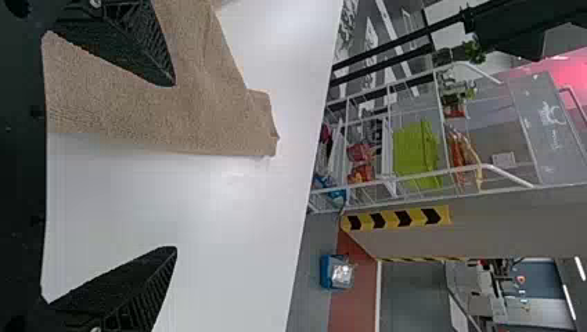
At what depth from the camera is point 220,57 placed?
1.206 feet

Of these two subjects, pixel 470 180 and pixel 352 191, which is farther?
pixel 352 191

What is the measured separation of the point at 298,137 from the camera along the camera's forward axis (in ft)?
1.77

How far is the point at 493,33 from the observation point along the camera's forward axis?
1799 mm

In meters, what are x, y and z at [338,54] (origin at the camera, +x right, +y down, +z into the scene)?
(0.410, -1.119, 3.045)

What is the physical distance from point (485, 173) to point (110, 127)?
2227 millimetres

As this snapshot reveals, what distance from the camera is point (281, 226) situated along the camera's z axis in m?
0.45

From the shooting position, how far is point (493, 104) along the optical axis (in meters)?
2.07

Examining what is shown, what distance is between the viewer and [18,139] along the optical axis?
9.0 centimetres

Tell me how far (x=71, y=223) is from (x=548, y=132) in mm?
1904

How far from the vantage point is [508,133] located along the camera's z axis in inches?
81.62

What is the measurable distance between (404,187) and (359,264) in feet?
3.98

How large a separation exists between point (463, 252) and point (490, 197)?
0.69 metres

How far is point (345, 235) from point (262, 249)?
219.1 centimetres

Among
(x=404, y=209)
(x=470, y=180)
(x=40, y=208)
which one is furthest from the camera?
(x=404, y=209)

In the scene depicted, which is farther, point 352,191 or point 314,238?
point 314,238

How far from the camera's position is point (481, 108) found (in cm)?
211.7

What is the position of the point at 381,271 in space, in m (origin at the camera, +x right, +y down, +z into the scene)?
(0.829, 1.067, 2.980)

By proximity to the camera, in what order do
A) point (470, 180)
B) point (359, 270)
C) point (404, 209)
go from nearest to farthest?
point (470, 180), point (404, 209), point (359, 270)

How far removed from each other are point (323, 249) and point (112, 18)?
2090 mm

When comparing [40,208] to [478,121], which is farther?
[478,121]

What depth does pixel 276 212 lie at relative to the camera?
446mm

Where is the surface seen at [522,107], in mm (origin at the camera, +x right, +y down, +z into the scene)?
(1219, -313, 1617)
